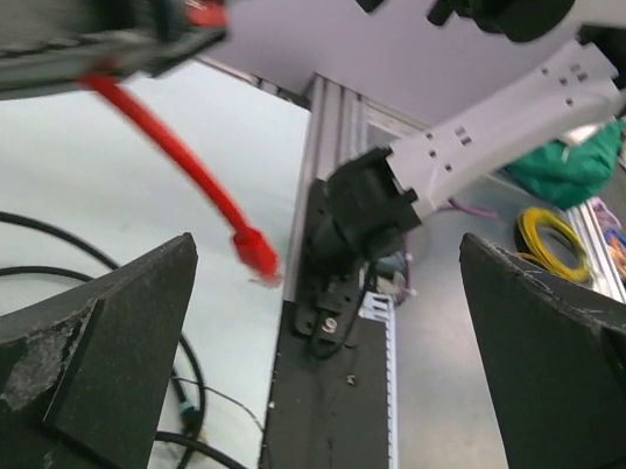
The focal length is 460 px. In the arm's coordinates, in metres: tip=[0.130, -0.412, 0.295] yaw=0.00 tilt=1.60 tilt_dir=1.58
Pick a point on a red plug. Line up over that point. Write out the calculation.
Red plug: pixel (255, 252)
Going straight down, the gripper lands at: (164, 440)
Gap right in the picture ~ -0.017 m, after correcting for the viewing angle (in raw pixels, the point is right of the landing spot)
Gap up in the picture ~ 0.007 m
Picture right, in the arm's axes = (cos(yaw), sin(yaw)) = (cos(0.00), sin(0.00)) = (1.000, 0.000)
Picture up, in the arm's axes = (-sin(yaw), cos(yaw)) = (0.000, 1.000)
Move = gap right * picture right + gap up * picture up = -0.017 * (1.000, 0.000) + 0.007 * (0.000, 1.000) = (-0.017, 0.007) m
Goal = tip + move = (0.130, -0.412) + (-0.017, 0.007) = (0.113, -0.405) m
Length of the move = sqrt((-0.017)**2 + 0.007**2) = 0.018 m
Lined up already (within 0.02 m)? 0.018 < 0.02, so yes
